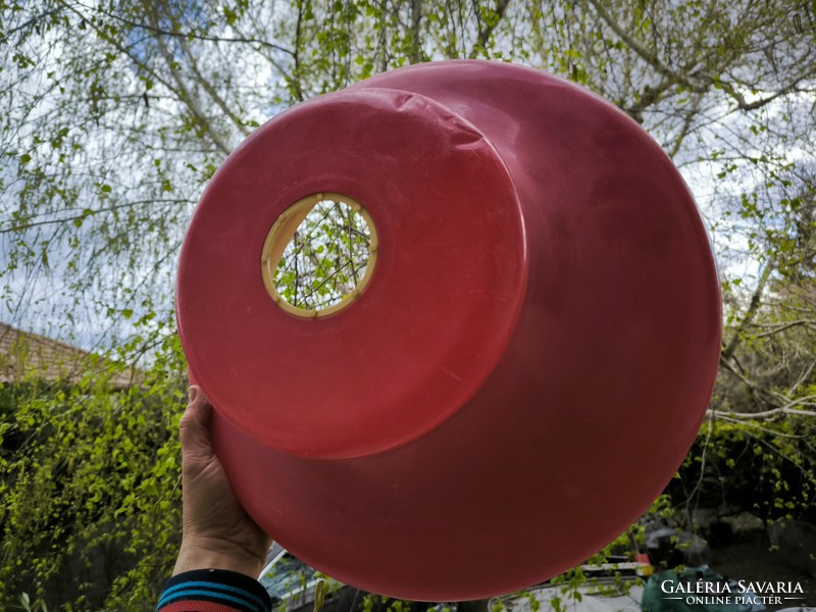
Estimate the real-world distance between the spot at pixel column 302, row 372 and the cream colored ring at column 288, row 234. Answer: 13.5 centimetres.
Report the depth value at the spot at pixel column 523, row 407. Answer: 58.1 centimetres.
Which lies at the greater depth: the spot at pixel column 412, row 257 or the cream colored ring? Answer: The cream colored ring.
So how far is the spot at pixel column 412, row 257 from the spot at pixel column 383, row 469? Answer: 15.7 centimetres.
